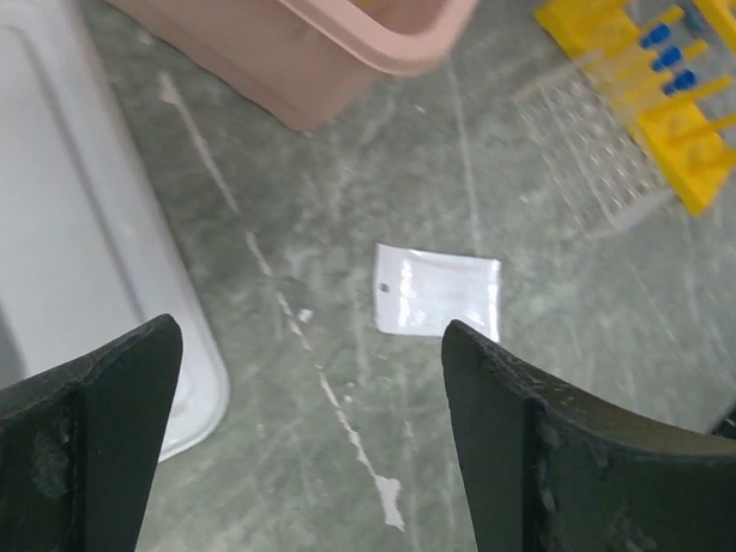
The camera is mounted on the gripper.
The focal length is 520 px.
Along where the gripper points, the separation between its tips and the lid at (1,258) is 8.8 centimeters.
Laterally, the lid at (1,258) lies away from the gripper tips by 16.4 centimeters left.
